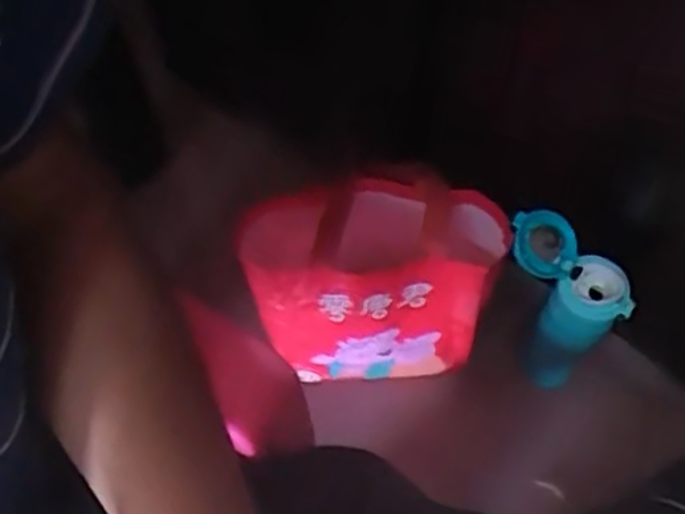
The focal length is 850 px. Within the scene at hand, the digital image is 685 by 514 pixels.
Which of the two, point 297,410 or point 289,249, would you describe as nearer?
point 297,410

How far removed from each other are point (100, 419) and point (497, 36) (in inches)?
21.57

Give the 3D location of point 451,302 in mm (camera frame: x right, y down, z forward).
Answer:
(101, 43, 792)

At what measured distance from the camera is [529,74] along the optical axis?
781 mm

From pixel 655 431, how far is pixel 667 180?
0.936 ft

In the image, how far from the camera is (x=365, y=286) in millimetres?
748

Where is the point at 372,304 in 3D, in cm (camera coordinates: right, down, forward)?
(2.8, 4.3, 77.1)

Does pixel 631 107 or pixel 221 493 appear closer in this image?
pixel 221 493

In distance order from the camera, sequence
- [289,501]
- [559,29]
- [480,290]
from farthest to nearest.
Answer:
[480,290]
[559,29]
[289,501]

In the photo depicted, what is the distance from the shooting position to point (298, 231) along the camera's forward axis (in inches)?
30.30

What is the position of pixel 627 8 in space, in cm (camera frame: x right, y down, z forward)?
(20.6, -17.9, 61.9)

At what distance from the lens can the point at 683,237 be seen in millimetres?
815

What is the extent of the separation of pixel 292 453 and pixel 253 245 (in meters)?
0.319

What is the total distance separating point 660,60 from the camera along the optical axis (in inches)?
25.83

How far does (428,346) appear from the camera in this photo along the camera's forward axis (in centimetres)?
85.7

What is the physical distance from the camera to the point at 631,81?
0.698 m

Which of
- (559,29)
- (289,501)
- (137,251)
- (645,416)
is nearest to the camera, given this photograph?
(137,251)

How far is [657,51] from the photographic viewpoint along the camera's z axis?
2.124 ft

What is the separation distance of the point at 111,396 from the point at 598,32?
0.489 m

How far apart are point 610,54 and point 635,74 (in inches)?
1.03

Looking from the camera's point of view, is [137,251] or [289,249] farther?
[289,249]

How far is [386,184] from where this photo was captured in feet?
2.551

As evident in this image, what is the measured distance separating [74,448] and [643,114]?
0.553m
